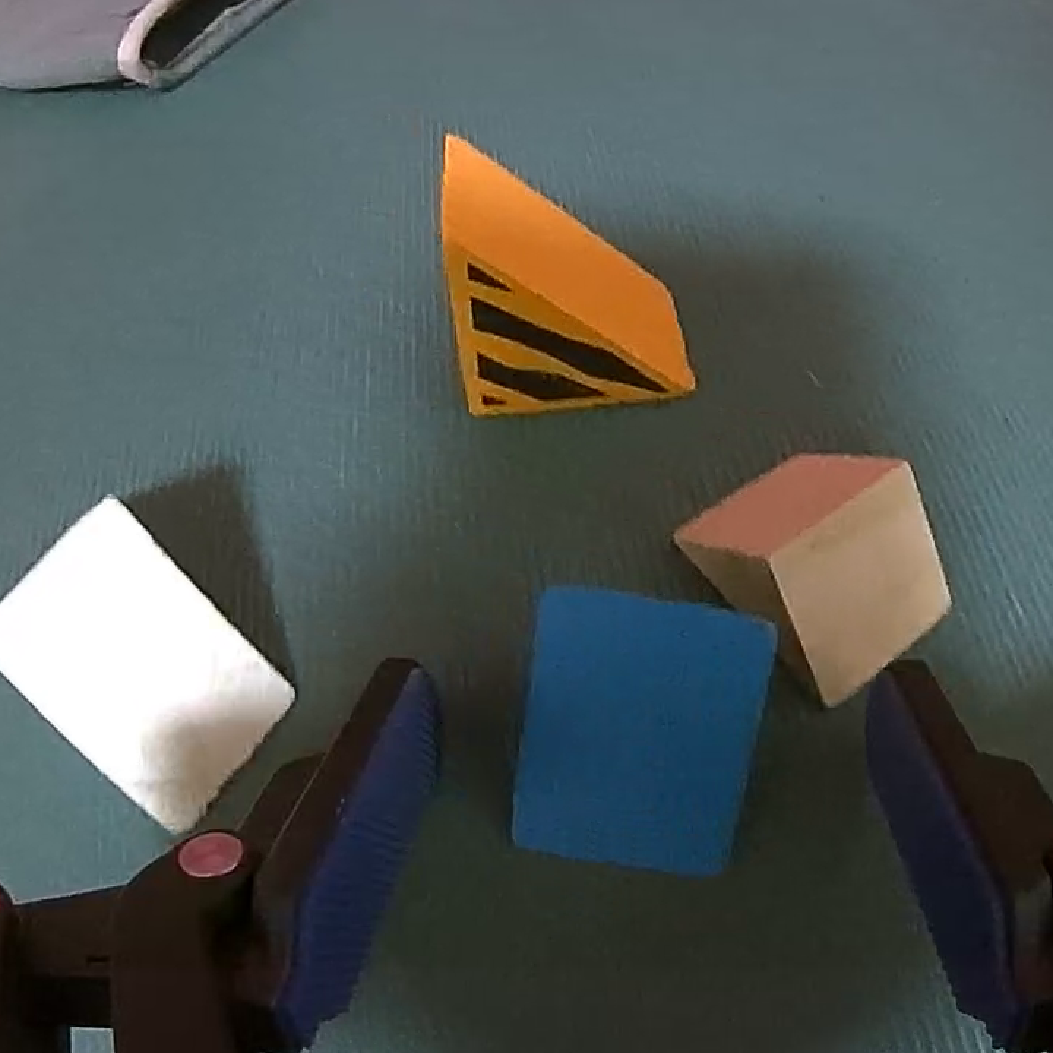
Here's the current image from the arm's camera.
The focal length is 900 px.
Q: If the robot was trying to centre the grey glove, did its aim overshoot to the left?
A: No
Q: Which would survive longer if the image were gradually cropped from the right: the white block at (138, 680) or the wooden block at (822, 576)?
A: The white block
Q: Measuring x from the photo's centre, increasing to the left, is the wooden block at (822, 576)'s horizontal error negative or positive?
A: Negative
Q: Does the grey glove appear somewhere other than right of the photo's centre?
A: Yes
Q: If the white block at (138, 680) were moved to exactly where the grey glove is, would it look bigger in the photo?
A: No
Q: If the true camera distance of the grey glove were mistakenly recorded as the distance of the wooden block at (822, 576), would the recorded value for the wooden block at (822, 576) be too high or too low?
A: Too high
